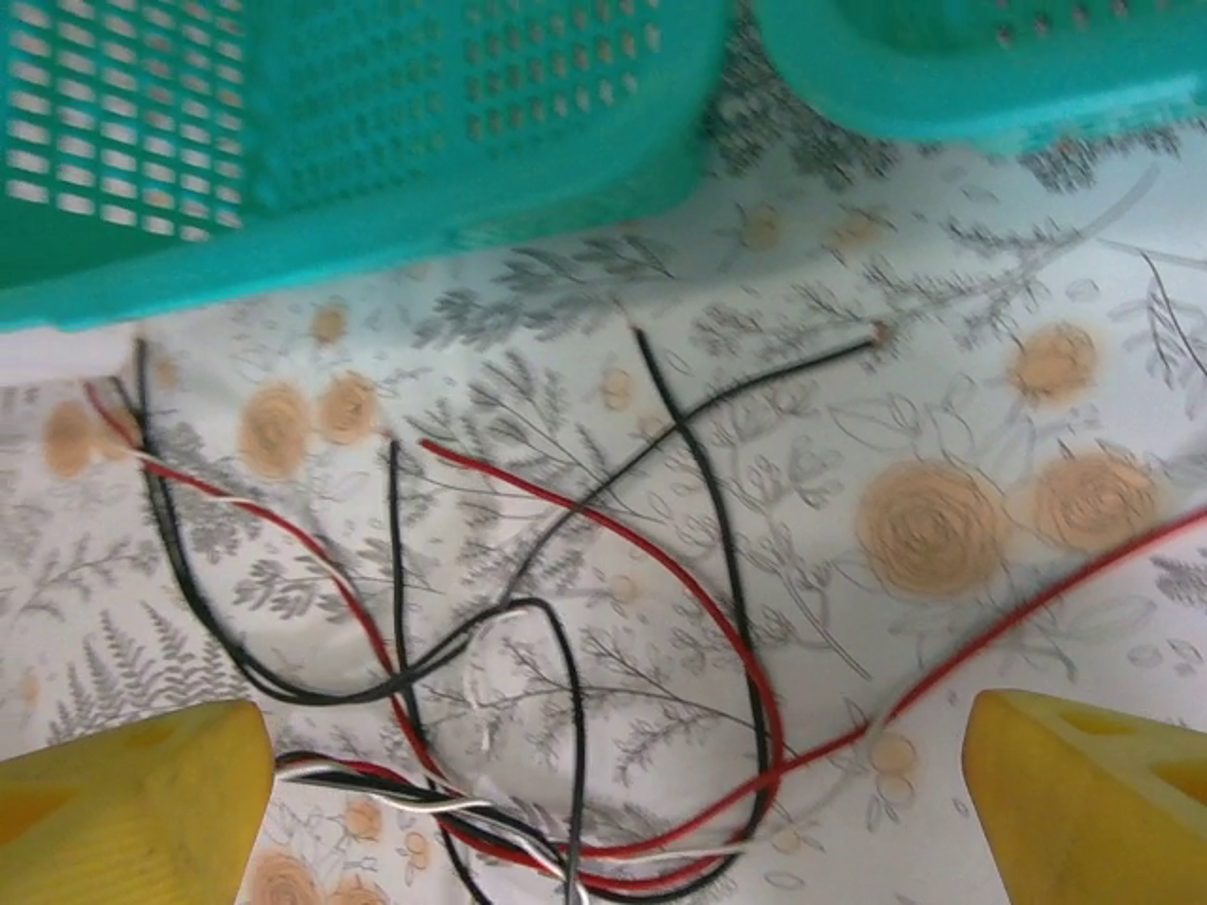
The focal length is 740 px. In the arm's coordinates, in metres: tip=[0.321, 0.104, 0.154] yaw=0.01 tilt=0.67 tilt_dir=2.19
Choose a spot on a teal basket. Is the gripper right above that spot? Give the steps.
Teal basket: pixel (202, 149)
Spot straight below the gripper: (809, 609)
Error right in the picture: about -0.226 m
Error up in the picture: about 0.181 m
Picture right, in the arm's axes = (cos(yaw), sin(yaw)) = (cos(0.01), sin(0.01)) = (1.000, 0.010)
Picture up, in the arm's axes = (-sin(yaw), cos(yaw)) = (-0.010, 1.000)
Move = error right * picture right + error up * picture up = -0.226 * (1.000, 0.010) + 0.181 * (-0.010, 1.000) = (-0.228, 0.179) m
New position = tip + move = (0.321, 0.104) + (-0.228, 0.179) = (0.093, 0.283) m
Length of the move = sqrt((-0.228)^2 + 0.179^2) = 0.290 m
Lined up (within 0.02 m)? 0.290 >= 0.02, so no
